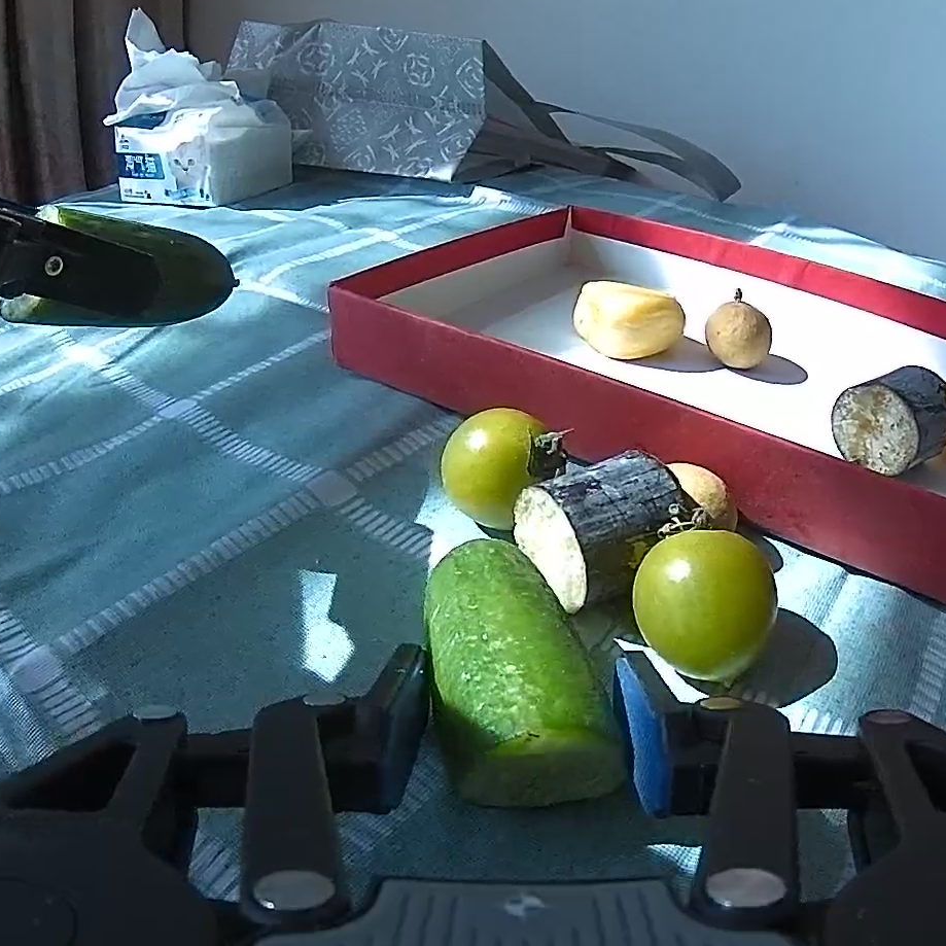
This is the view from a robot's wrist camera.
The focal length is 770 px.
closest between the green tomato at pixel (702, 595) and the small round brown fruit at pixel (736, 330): The green tomato
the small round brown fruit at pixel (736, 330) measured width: 2.9 centimetres
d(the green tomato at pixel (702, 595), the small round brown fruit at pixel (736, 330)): 16.8 centimetres
